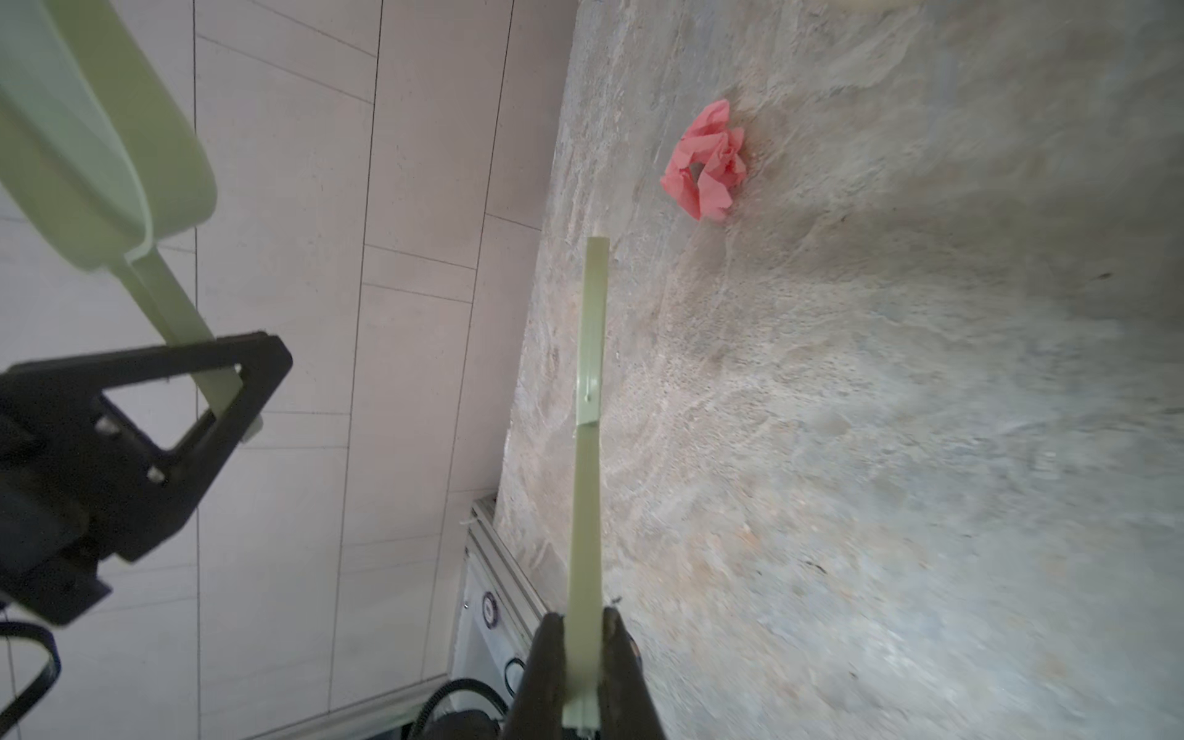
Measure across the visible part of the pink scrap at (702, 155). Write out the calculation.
True span ≈ 4.4 cm
Edges: (678, 143), (745, 176)
Span in pixels = sqrt((745 - 678)^2 + (176 - 143)^2) = 75 px
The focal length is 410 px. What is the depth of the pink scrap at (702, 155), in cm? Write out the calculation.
Distance from the camera = focal length * true span / span in pixels = 410 * 4.4 / 75 = 24.1 cm
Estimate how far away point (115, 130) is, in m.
0.14
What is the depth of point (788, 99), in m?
0.23
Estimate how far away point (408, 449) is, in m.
0.53
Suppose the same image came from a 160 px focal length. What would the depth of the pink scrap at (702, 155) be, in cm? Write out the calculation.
Distance from the camera = focal length * true span / span in pixels = 160 * 4.4 / 75 = 9.4 cm
